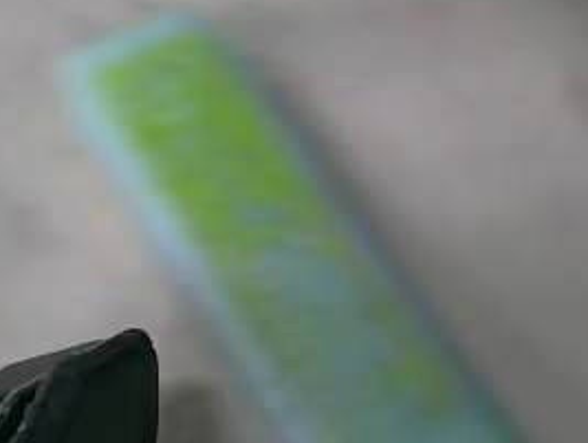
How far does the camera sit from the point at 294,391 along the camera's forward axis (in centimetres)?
10.3

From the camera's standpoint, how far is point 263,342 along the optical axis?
0.351 ft

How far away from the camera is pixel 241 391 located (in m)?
0.104

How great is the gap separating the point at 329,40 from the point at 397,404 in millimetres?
58

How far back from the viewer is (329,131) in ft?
0.407

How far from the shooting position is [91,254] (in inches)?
4.53

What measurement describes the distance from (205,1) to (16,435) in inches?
3.33

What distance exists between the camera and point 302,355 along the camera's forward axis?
0.347 ft

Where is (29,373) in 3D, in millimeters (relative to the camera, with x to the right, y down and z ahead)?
(-24, 14, 80)

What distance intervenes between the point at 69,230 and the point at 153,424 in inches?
1.22

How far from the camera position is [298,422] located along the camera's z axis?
10.1 cm

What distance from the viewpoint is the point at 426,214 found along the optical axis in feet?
0.384

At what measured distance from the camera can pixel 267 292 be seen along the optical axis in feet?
0.363

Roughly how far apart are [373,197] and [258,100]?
2.3 cm

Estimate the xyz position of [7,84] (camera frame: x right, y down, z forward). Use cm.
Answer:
(-4.1, -2.0, 13.0)

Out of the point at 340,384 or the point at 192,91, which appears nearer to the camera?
the point at 340,384

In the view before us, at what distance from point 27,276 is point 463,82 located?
67 millimetres

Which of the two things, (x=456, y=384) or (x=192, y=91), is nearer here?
(x=456, y=384)

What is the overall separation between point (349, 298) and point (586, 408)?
3.2 centimetres

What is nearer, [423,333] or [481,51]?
[423,333]

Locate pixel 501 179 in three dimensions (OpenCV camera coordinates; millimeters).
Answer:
(29, -6, 121)
